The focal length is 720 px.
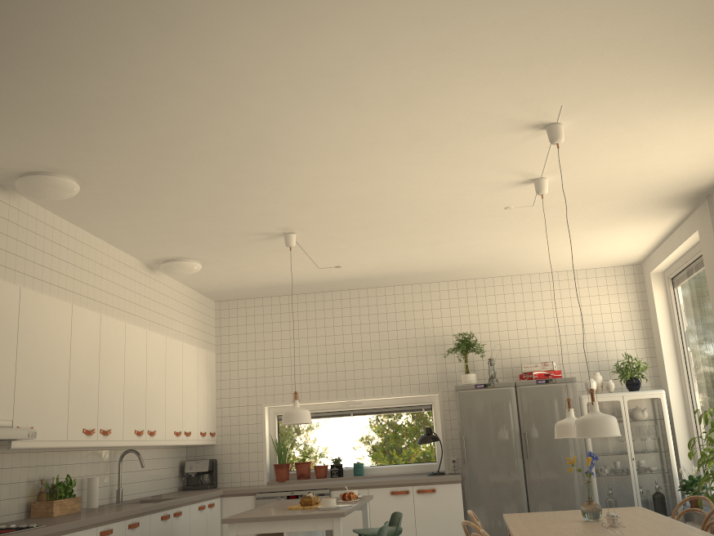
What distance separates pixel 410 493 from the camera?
672 centimetres

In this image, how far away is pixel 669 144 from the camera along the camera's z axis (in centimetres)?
431

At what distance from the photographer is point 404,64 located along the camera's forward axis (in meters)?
3.24

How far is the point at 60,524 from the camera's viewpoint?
4196 millimetres

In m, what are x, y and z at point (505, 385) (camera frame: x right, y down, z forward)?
(1.41, 1.12, 6.87)

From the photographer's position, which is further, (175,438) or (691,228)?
(175,438)

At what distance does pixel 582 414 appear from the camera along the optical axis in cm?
677

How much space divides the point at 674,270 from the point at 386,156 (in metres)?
3.89

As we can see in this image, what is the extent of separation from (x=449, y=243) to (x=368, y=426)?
2.45 m

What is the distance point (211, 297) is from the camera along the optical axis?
7.78 m

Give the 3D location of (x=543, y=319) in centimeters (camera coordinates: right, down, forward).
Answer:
(193, 53, 745)

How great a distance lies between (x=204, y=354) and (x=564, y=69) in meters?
5.21

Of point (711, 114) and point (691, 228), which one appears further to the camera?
point (691, 228)

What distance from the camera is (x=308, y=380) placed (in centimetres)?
767

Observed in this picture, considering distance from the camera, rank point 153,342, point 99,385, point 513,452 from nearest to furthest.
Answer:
point 99,385, point 153,342, point 513,452

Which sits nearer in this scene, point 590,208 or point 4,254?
point 4,254

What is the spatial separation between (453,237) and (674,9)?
3265 millimetres

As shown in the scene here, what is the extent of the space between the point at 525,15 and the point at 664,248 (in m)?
4.37

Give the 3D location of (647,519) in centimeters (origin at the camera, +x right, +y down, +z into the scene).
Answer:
(162, 141, 401)

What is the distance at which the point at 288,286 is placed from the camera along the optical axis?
7496 millimetres

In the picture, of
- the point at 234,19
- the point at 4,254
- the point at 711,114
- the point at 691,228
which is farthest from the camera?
the point at 691,228

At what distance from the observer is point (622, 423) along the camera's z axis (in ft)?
21.9

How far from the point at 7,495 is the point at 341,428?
363 centimetres
